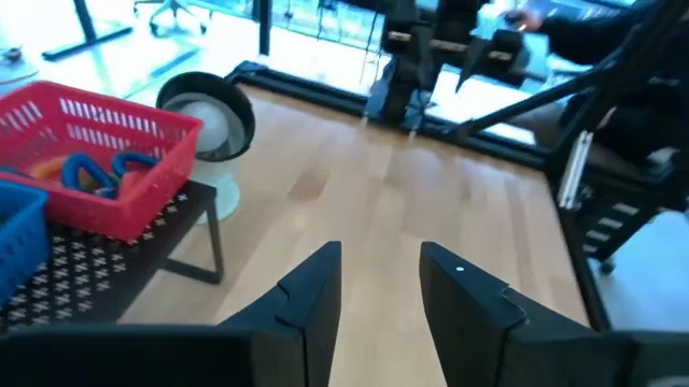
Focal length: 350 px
Let me know the depth of point (40,319). In centimetres, please. I'd say 21.5 cm.
Let me know the depth of point (104,28). In centimetres, please. I'd say 268.7 cm.
Let me know the depth of point (212,47). In centimetres, please. I'd say 286.7 cm.
Let me know the depth of point (353,120). In centimetres, please. I'd say 76.5 cm.
Let me know the depth of point (44,363). In centimetres, please. I'd say 3.6 cm.
Let me know the depth of point (243,226). In centimetres, please. I'd say 49.6 cm.
Check whether the distance from the camera to point (249,32) exceeds 700 cm. (yes/no) no
